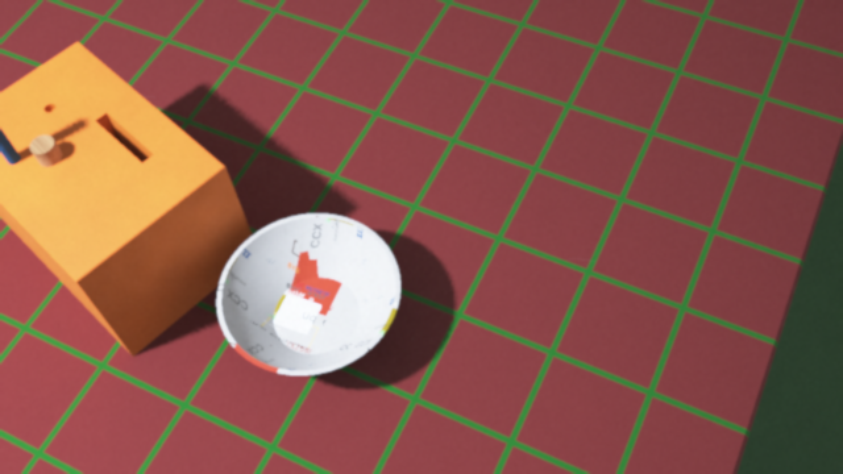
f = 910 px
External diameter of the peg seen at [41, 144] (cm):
1
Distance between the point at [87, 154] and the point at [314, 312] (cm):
13
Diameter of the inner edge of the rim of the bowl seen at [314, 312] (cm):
9
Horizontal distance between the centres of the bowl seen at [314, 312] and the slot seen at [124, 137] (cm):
11
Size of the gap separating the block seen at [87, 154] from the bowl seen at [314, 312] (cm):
1
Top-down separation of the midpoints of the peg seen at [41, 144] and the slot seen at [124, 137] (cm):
4
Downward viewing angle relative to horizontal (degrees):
57
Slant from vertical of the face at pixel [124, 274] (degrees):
0
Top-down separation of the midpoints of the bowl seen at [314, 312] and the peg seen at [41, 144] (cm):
13
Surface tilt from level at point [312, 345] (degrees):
0
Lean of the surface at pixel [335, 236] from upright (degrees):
37
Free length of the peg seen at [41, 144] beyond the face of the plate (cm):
1
